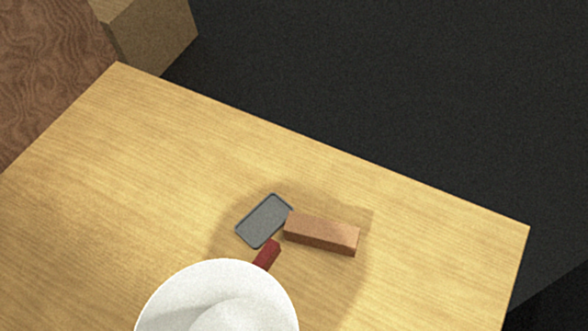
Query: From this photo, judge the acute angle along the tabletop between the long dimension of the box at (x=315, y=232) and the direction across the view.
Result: 17 deg
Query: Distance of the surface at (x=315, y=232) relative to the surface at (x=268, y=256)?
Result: 9.1 cm
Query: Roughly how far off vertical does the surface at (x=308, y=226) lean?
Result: 90 deg
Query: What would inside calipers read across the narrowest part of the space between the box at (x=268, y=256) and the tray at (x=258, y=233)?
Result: 1.3 cm
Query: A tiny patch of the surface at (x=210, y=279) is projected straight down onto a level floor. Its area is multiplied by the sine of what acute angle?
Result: 2 deg
